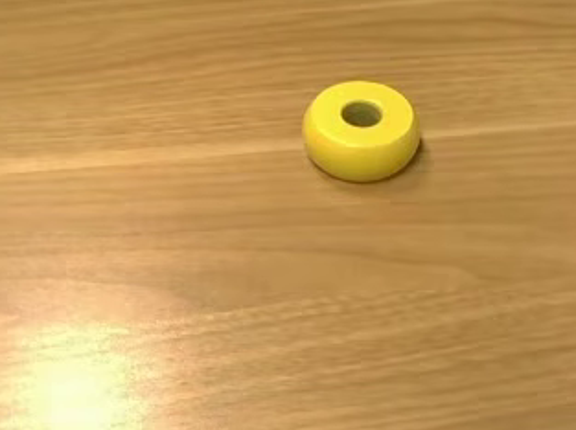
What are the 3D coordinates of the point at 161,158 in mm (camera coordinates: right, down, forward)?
(-55, -25, 308)

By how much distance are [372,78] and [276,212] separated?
0.320ft

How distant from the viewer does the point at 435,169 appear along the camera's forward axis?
302 millimetres

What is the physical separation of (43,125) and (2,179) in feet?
0.117

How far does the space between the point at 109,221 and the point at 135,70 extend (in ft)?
0.329

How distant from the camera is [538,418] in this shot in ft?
0.753

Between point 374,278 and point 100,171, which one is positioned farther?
point 100,171

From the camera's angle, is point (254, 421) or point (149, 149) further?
point (149, 149)

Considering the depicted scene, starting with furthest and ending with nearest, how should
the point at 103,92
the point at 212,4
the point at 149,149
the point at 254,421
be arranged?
1. the point at 212,4
2. the point at 103,92
3. the point at 149,149
4. the point at 254,421

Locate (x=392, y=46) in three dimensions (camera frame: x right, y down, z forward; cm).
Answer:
(5.3, -8.6, 36.2)

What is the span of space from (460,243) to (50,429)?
157 millimetres

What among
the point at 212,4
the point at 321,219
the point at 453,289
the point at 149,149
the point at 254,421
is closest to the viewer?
the point at 254,421

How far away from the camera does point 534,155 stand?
0.307 meters

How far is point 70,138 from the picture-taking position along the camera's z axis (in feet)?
1.038

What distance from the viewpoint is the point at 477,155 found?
308 millimetres

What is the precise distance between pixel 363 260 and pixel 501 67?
14.0cm

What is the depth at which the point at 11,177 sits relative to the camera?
300mm

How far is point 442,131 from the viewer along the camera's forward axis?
31.8 centimetres

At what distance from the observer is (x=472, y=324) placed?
0.826ft

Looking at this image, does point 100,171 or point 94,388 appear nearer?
point 94,388

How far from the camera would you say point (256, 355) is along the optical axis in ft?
0.800

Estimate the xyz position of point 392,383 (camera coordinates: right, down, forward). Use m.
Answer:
(0.033, 0.053, 0.237)

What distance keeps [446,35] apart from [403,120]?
9.8cm
